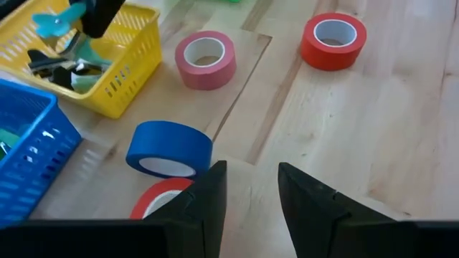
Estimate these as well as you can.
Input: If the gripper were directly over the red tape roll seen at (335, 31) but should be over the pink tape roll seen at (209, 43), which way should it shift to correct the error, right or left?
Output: left
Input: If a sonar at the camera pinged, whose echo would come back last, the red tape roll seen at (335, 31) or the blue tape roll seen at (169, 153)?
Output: the red tape roll
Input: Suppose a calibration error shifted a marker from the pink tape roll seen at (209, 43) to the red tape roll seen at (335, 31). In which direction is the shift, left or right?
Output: right
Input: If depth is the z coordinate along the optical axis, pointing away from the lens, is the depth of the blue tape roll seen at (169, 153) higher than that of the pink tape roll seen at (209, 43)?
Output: no
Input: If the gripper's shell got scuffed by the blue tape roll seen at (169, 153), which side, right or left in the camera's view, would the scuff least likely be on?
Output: right
